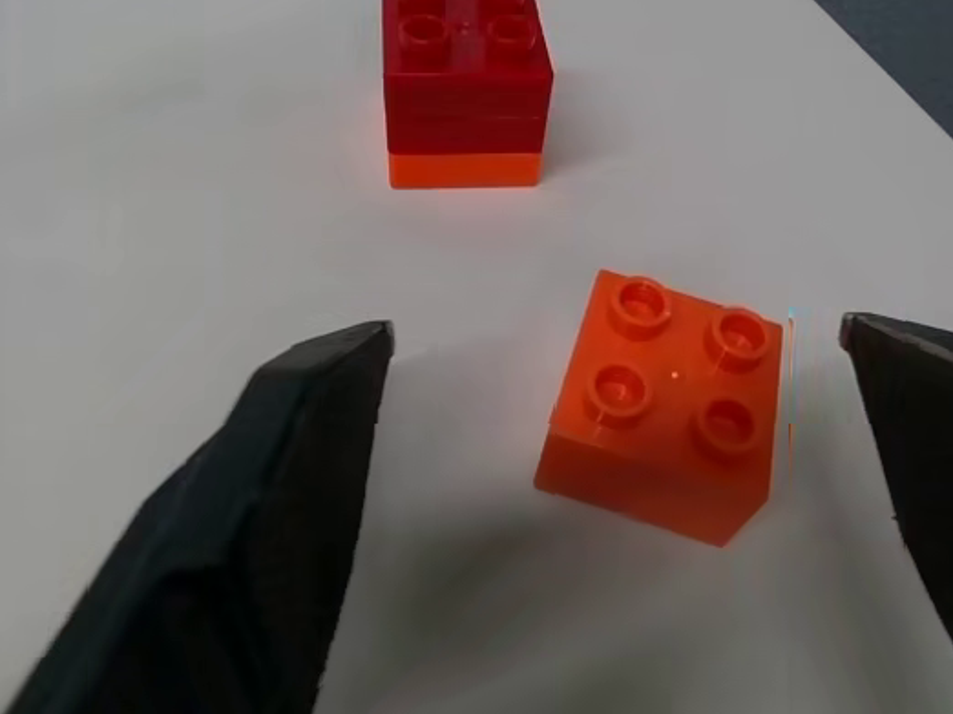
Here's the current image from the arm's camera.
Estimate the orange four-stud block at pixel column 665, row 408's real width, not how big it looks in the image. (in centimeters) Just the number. 3.1
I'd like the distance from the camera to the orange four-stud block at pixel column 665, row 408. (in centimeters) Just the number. 10.4
